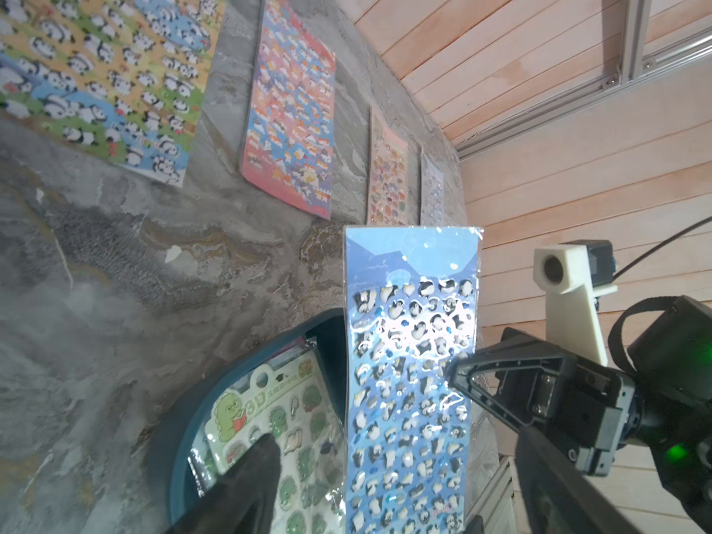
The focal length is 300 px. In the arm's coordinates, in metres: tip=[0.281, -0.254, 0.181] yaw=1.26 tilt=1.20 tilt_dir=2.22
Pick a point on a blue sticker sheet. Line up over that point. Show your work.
Blue sticker sheet: at (411, 269)
Spot straight below the gripper: (193, 429)
Gap right in the image ≈ 0.046 m
Gap up in the image ≈ 0.078 m
Image right, in the arm's axes = (cos(yaw), sin(yaw)) = (cos(1.26), sin(1.26)) = (0.306, 0.952)
Image up, in the arm's axes = (-sin(yaw), cos(yaw)) = (-0.952, 0.306)
Move = gap right × image right + gap up × image up = 0.046 × (0.306, 0.952) + 0.078 × (-0.952, 0.306) = (-0.060, 0.068) m
New position = tip + move = (0.281, -0.254) + (-0.060, 0.068) = (0.221, -0.186) m
Length of the move = √((-0.060)² + 0.068²) = 0.091 m
Lined up before the move (within 0.02 m)? 0.091 ≥ 0.02, so no
